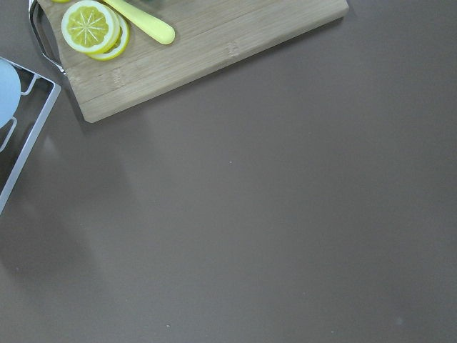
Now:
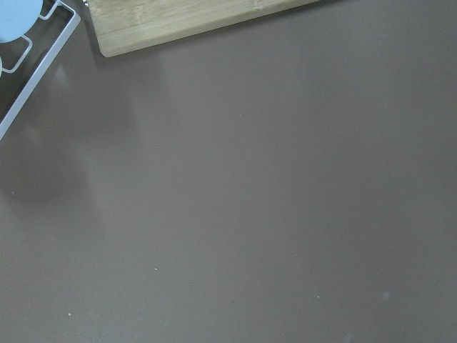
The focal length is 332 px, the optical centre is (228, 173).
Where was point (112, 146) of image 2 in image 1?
[108, 210]
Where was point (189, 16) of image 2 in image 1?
[167, 72]
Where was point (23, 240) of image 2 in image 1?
[34, 314]
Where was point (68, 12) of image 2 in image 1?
[48, 83]
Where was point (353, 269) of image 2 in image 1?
[362, 299]
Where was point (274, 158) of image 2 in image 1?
[270, 200]
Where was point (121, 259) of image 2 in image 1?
[132, 320]
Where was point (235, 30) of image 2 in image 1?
[215, 78]
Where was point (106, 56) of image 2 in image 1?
[90, 122]
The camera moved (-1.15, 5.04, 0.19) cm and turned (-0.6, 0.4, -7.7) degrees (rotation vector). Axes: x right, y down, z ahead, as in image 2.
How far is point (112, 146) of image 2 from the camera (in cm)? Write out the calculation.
In image 1: (108, 210)
Lens distortion: small
Without the rotation = (108, 210) rotated by (0.6, -0.4, 7.7) degrees = (102, 190)
Disparity in y = 190 - 146 = 44 px
Pixels from centre = 190 - 173 = 17 px
Depth = (focal length · move down - pixels from centre · move ahead) / disparity = (332 · 5.04 - 17 · 0.19) / 44 = (1673.28 - 3.23) / 44 = 1670.05 / 44 = 38.0 cm
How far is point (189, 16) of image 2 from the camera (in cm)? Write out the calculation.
In image 1: (167, 72)
Lens distortion: small
Without the rotation = (167, 72) rotated by (0.6, -0.4, 7.7) degrees = (179, 61)
Disparity in y = 61 - 16 = 45 px
Pixels from centre = 61 - 173 = -112 px
Depth = (focal length · move down - pixels from centre · move ahead) / disparity = (332 · 5.04 - (-112) · 0.19) / 45 = (1673.28 - (-21.28)) / 45 = 1694.56 / 45 = 37.7 cm
